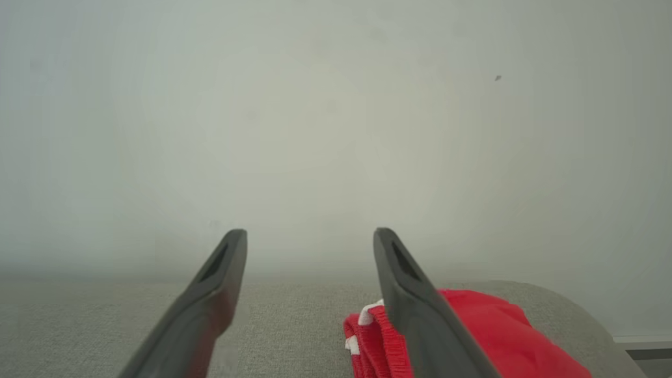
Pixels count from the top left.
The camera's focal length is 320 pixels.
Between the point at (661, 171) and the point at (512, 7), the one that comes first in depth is the point at (512, 7).
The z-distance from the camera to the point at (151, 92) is 35.4 centimeters.
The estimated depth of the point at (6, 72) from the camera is 32.8 centimeters.
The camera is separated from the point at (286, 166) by 41.4 centimeters.
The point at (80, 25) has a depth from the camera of 31.4 centimeters.
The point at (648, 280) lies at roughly 56.4 centimeters from the camera.
